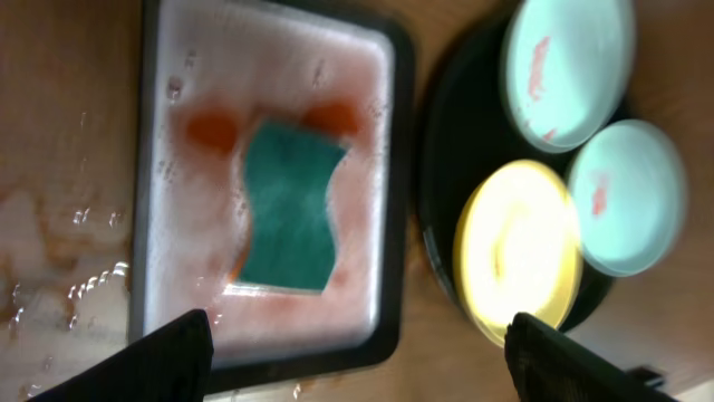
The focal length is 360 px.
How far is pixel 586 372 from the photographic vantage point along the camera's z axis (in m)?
0.064

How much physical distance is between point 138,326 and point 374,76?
254 millimetres

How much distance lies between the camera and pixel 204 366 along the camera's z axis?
0.304 ft

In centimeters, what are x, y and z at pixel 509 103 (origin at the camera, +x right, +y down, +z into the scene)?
(15.2, -10.0, 36.9)

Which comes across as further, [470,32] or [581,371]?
[470,32]

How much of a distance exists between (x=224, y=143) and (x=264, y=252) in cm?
8.5

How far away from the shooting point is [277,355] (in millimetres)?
276

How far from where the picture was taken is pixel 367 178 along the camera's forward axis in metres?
0.308

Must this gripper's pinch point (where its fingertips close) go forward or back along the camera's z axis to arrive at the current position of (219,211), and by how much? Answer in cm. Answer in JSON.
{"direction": "forward", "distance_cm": 16.1}

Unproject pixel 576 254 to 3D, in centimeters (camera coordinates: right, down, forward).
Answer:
(25.5, 6.2, 42.6)

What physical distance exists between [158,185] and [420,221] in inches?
8.54

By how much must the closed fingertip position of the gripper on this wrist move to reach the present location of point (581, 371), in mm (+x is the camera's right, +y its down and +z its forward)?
(41, -3, -30)

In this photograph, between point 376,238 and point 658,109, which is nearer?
point 376,238

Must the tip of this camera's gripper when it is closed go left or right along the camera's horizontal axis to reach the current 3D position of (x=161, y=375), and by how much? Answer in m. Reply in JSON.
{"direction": "left", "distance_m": 0.039}

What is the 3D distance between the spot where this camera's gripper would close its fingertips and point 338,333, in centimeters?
21.8

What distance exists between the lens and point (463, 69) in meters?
0.352

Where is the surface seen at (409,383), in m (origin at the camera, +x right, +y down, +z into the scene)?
(0.048, 0.176, 0.349)

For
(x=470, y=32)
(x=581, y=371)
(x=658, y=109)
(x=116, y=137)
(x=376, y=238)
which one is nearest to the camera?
(x=581, y=371)

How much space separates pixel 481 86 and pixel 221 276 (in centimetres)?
29.9

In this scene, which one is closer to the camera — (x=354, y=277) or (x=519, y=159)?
(x=354, y=277)

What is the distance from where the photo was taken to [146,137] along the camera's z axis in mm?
234

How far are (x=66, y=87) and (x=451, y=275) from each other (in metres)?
0.332

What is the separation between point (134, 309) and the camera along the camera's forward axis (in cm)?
23.2

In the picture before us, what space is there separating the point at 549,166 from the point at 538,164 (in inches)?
1.09

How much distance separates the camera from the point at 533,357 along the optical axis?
0.267 feet

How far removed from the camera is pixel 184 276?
0.810 ft

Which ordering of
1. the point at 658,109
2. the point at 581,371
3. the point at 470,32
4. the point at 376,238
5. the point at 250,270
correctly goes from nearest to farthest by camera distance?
the point at 581,371 < the point at 250,270 < the point at 376,238 < the point at 470,32 < the point at 658,109
